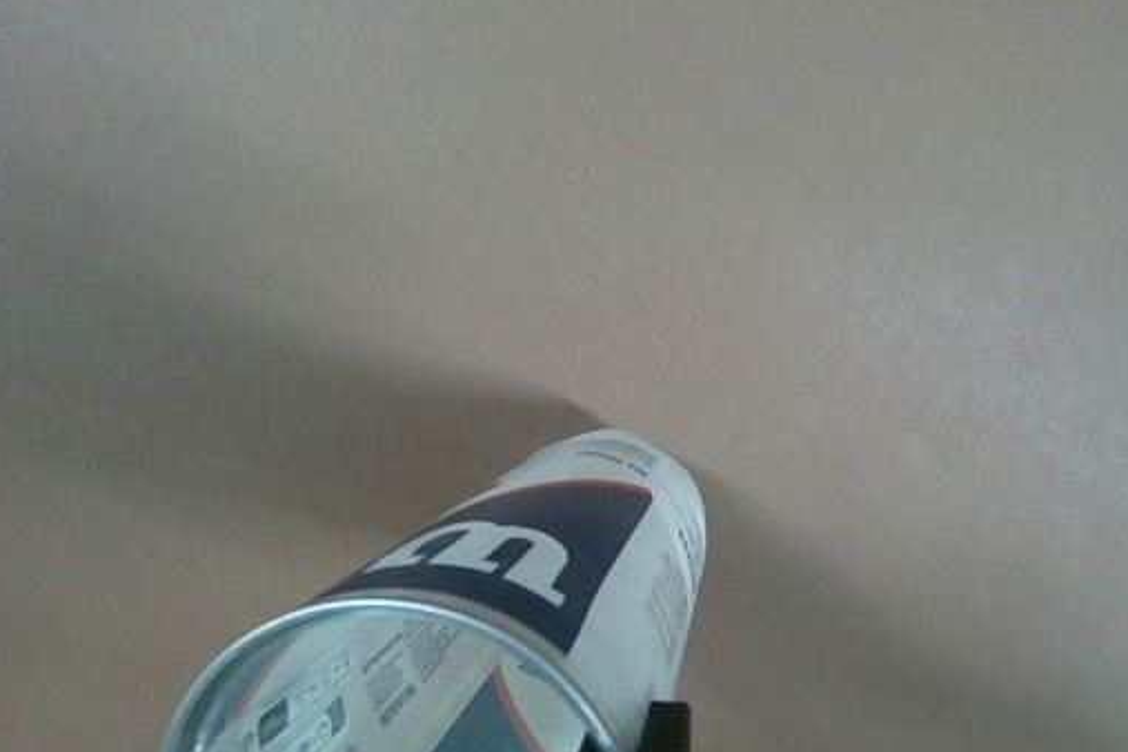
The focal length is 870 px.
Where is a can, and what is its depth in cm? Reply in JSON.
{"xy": [481, 673], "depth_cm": 22.4}
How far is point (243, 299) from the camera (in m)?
0.334
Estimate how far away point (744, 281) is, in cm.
35.4
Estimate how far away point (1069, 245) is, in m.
0.366
